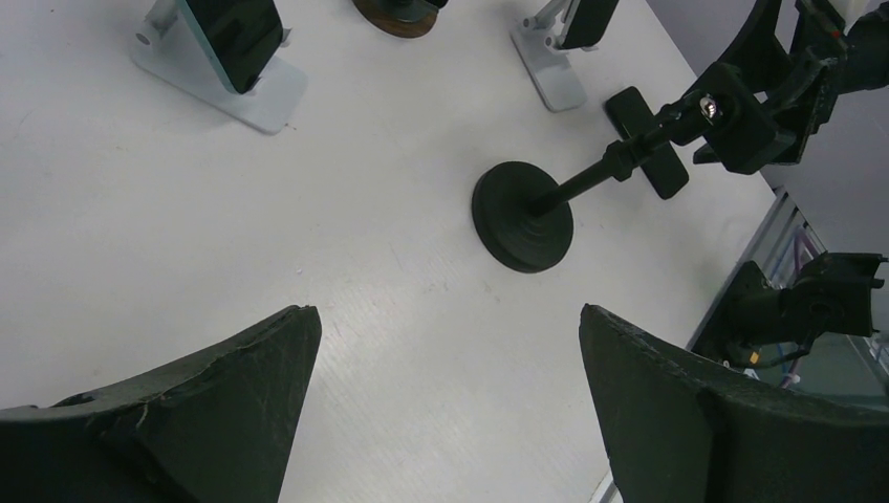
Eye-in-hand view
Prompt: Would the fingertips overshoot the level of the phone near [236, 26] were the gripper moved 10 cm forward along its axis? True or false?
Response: false

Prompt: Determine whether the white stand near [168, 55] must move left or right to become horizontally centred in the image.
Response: right

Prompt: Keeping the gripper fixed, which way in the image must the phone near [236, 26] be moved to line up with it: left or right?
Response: right

